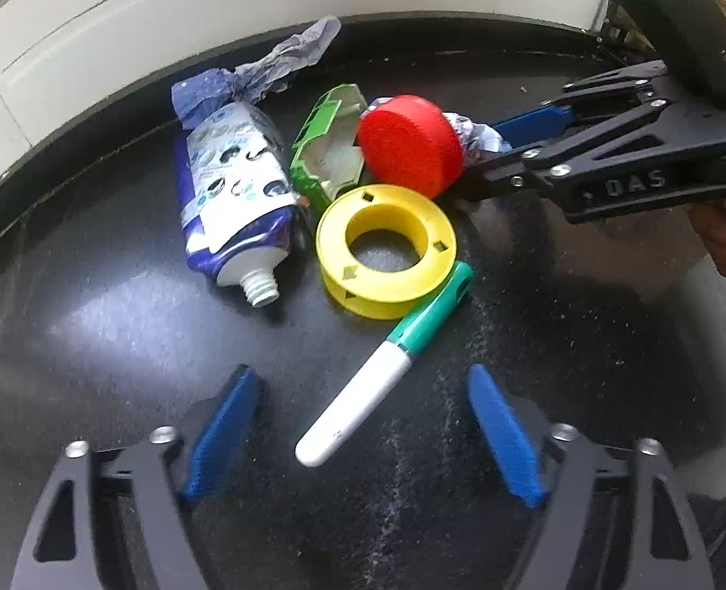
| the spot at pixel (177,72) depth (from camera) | 0.162 m |
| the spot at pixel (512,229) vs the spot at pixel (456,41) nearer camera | the spot at pixel (512,229) |
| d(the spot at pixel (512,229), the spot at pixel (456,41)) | 0.220 m |
